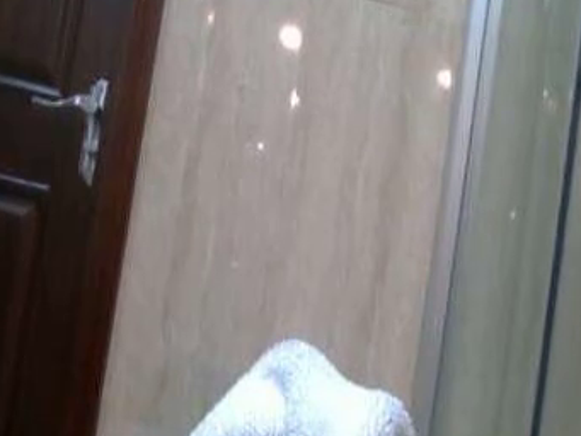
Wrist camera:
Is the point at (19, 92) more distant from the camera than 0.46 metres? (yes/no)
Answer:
Yes.
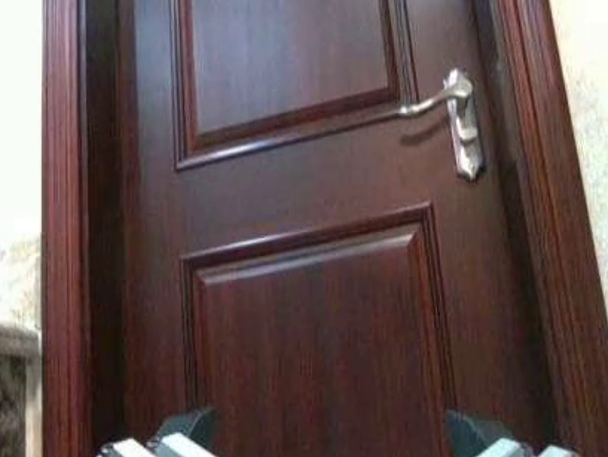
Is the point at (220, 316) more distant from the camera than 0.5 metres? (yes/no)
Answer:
Yes.
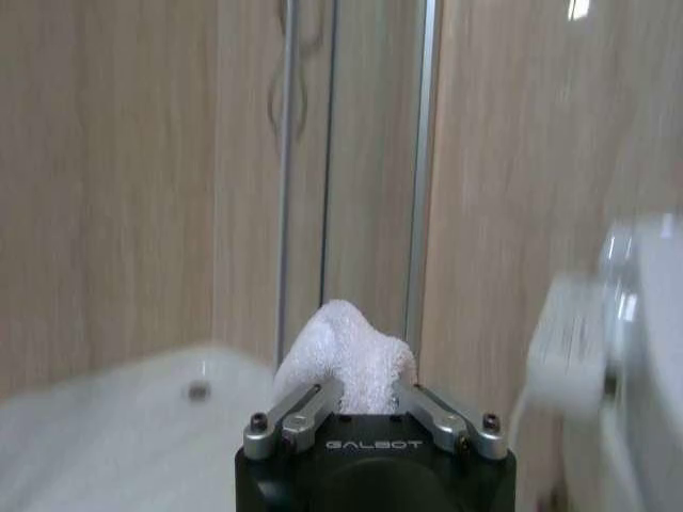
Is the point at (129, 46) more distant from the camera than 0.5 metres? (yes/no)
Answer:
Yes.
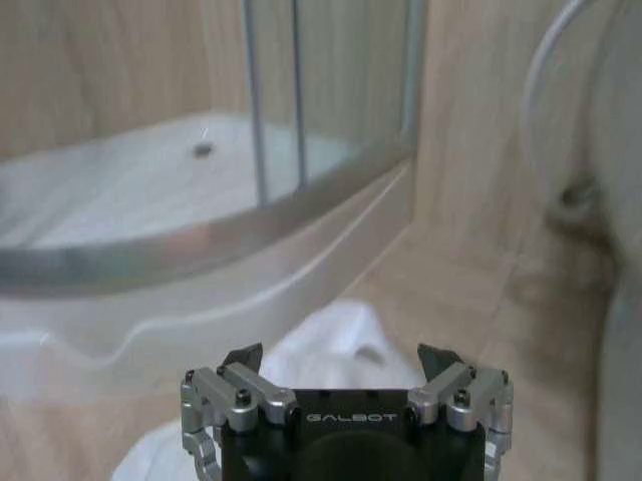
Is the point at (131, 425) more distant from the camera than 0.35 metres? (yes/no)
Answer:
Yes.
